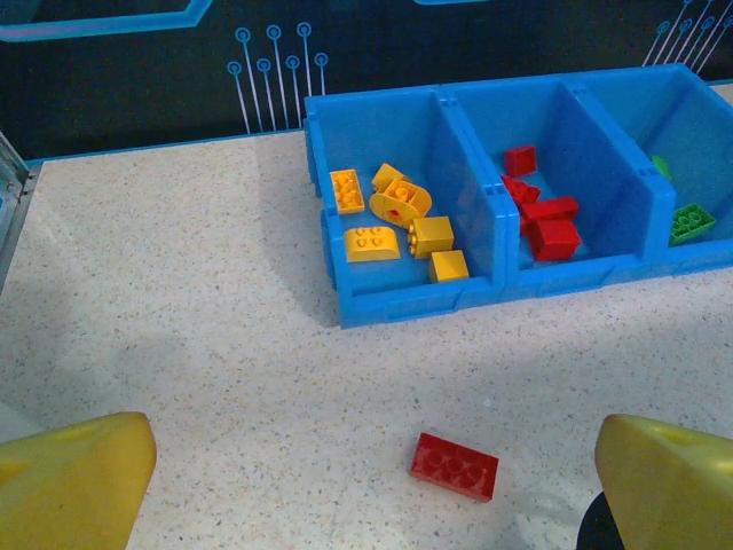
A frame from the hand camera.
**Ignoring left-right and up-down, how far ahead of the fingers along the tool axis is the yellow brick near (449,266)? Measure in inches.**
13.1 in.

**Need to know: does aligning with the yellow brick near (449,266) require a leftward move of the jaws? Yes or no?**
No.

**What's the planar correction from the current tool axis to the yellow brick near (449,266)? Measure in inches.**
Right 3.0 in and down 4.8 in.

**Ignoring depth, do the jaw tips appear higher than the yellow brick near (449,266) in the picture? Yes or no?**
No.

